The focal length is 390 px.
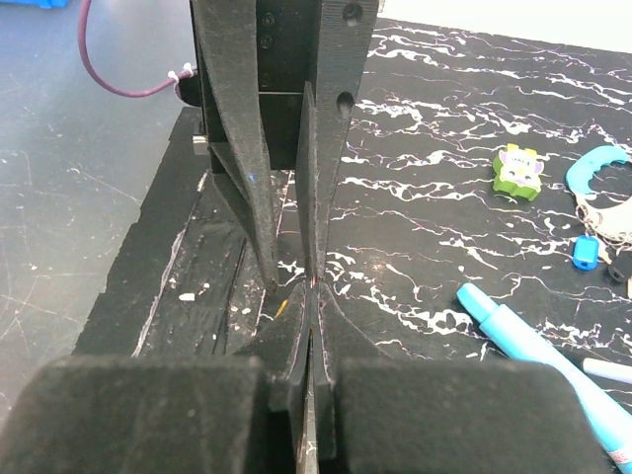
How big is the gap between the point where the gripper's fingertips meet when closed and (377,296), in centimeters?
24.1

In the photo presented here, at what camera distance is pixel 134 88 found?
0.52 m

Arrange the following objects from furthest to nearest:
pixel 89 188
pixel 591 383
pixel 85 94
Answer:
pixel 85 94
pixel 89 188
pixel 591 383

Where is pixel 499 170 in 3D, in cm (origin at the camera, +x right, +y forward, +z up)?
(22.3, 47.0, 8.6)

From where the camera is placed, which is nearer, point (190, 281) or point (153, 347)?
point (153, 347)

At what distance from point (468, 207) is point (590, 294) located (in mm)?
152

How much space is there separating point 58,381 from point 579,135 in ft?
2.13

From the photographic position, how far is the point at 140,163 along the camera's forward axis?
449 millimetres

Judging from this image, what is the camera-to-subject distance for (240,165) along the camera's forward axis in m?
0.16

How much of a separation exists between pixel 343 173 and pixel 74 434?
446mm

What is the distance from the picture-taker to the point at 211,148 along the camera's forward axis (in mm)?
193

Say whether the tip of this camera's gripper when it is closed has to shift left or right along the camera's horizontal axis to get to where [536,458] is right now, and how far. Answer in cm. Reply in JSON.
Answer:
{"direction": "right", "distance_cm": 1.8}

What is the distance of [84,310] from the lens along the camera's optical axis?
35.1 centimetres

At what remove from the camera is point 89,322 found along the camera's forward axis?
346 mm

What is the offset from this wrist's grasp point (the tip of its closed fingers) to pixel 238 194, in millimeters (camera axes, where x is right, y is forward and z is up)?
(-38, 49, 44)

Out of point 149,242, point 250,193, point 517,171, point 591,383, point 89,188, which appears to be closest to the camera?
point 250,193

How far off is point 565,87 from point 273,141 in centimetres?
59.1

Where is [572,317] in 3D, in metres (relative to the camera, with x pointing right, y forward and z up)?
(0.255, 0.382, -0.076)

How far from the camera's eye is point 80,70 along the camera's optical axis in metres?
0.53

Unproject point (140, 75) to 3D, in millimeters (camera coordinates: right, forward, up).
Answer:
(-245, 535, 231)

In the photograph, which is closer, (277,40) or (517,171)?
(277,40)

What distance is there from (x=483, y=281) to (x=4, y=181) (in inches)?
20.81

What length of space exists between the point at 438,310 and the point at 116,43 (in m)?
0.59

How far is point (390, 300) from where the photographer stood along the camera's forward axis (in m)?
0.38

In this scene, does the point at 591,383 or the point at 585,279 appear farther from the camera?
the point at 585,279

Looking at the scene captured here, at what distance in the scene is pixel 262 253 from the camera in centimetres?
16.1

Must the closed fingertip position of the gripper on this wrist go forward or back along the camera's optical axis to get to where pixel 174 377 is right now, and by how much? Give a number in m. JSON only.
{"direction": "back", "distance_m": 0.117}
